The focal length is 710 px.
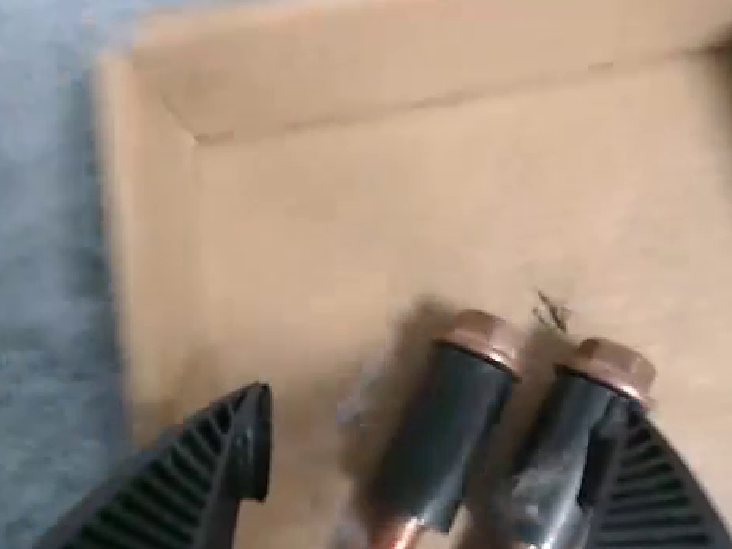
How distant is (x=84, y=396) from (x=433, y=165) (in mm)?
98

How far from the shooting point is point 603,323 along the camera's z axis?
0.165 m

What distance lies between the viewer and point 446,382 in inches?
5.85

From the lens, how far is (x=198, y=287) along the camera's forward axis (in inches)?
6.51

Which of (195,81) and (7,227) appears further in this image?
(7,227)

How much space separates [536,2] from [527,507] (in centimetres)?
10.4

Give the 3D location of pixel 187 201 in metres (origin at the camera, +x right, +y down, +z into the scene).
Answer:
(-0.043, -0.017, 0.168)

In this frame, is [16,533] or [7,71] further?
[7,71]

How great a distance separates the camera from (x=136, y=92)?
0.141 m

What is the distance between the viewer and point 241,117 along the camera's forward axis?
6.55 inches

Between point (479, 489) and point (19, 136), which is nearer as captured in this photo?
point (479, 489)

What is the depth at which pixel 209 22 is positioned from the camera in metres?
0.141

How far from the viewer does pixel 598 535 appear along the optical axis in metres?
0.092

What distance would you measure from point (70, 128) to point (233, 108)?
0.157 feet

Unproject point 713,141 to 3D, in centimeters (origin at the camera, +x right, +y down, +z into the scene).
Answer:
(8.4, -3.2, 17.7)

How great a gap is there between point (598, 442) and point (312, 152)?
9.7cm

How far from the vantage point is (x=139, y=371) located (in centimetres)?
12.3

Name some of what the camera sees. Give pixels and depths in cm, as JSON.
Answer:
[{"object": "box", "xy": [437, 43], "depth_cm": 15.8}]
